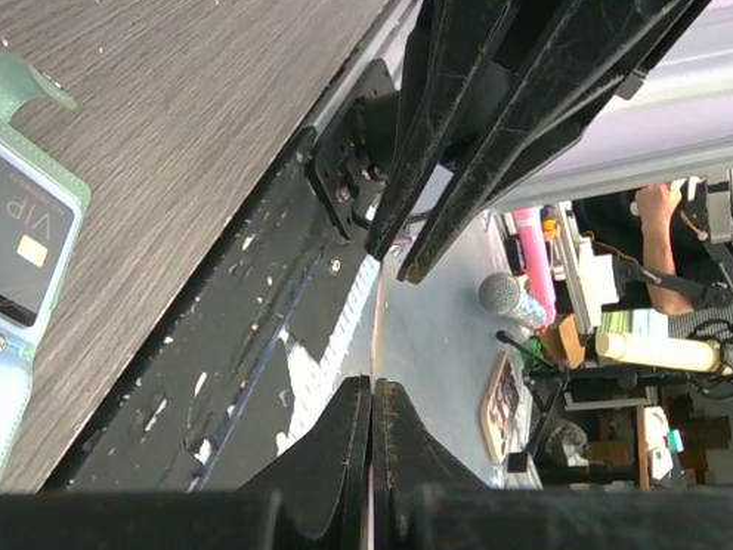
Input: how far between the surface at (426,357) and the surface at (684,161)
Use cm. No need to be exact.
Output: 39 cm
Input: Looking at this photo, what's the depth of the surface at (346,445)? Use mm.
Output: 95 mm
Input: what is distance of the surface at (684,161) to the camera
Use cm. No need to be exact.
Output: 72 cm
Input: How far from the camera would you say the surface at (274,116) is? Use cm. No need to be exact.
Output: 42 cm
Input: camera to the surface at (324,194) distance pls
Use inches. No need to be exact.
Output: 18 in
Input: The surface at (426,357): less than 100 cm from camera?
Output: yes
